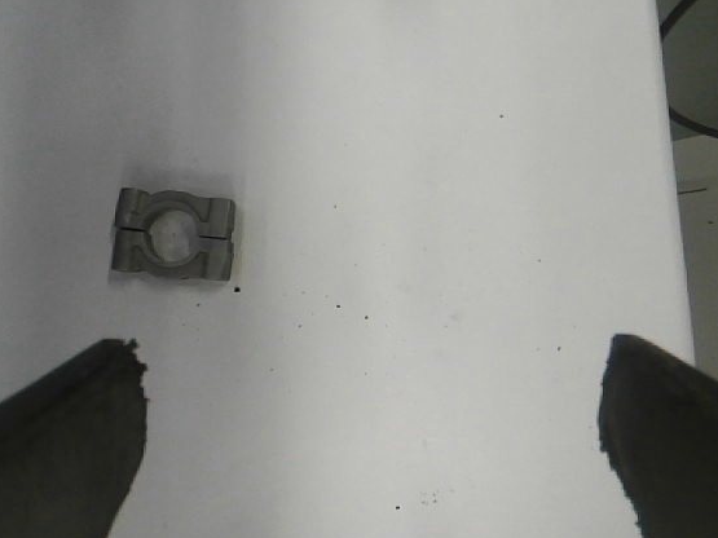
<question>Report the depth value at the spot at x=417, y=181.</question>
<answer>11.9 in</answer>
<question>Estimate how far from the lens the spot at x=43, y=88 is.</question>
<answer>12.1 in</answer>
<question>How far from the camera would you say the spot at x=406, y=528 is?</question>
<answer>11.3 in</answer>
